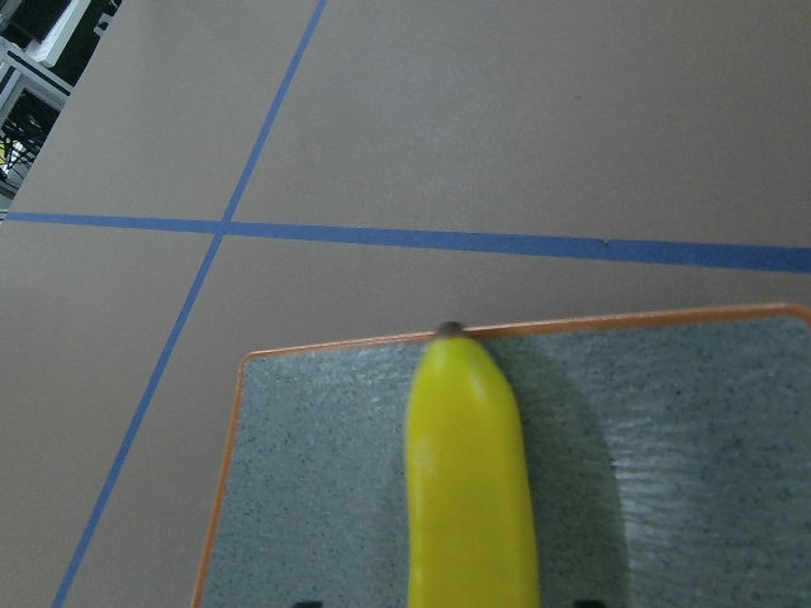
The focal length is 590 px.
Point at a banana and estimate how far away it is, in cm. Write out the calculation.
Location: (472, 531)
Edge pixels: (406, 467), (525, 464)
Apparent size = √((525 - 406)² + (467 - 464)²) = 119 px
True size ≈ 3.6 cm
Depth = focal length · true size / apparent size = 590 · 3.6 / 119 = 17.8 cm
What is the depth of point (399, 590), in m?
0.194
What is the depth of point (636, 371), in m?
0.171
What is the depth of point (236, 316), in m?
0.372
